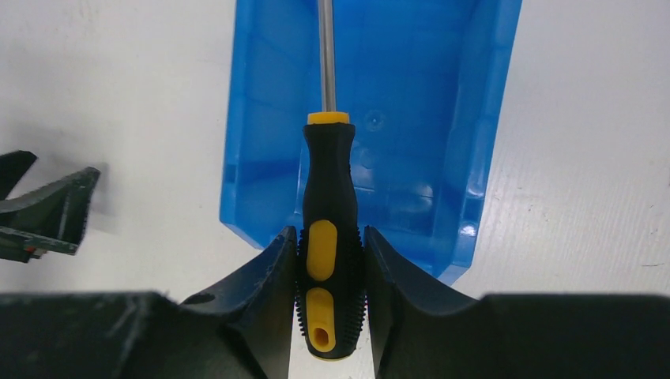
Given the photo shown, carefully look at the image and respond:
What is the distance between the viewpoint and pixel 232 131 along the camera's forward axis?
0.20m

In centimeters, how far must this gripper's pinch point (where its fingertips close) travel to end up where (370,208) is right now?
15.6

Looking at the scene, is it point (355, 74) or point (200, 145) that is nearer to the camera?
point (355, 74)

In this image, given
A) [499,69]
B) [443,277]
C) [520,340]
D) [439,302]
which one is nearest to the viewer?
[520,340]

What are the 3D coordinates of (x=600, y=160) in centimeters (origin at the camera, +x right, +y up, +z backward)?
(20.4, 2.5, -25.9)

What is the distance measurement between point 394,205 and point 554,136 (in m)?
0.14

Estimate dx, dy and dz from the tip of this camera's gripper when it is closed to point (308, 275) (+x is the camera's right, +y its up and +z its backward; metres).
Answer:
(-0.009, -0.014, 0.020)

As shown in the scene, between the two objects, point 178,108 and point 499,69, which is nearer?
point 499,69

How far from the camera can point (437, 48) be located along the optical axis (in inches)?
10.80

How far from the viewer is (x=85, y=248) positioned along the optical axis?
384 millimetres

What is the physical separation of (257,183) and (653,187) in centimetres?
29.3

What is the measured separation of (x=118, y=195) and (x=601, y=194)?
0.45m

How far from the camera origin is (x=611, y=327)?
32 mm

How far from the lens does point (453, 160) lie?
23.7cm

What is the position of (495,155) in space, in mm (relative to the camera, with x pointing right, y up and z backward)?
(130, 30, -276)

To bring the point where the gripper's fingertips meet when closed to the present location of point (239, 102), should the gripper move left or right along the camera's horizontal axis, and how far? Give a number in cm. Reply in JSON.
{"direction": "left", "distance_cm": 5.5}

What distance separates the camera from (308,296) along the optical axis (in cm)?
13.0

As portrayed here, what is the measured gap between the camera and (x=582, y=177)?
264mm

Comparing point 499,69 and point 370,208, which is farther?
point 370,208

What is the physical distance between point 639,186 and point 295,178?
27.1 cm

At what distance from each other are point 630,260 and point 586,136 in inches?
4.08

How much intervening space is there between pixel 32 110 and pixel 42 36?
7.9cm

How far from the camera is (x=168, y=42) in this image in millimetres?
327

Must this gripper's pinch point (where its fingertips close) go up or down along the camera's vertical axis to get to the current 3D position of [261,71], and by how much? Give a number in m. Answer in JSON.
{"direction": "up", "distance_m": 0.095}

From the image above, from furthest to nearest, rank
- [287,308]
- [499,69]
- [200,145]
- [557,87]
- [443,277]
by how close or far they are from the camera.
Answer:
[200,145]
[557,87]
[443,277]
[499,69]
[287,308]

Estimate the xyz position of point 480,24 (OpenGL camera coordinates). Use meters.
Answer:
(0.090, 0.104, -0.210)

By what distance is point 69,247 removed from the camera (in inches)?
12.00
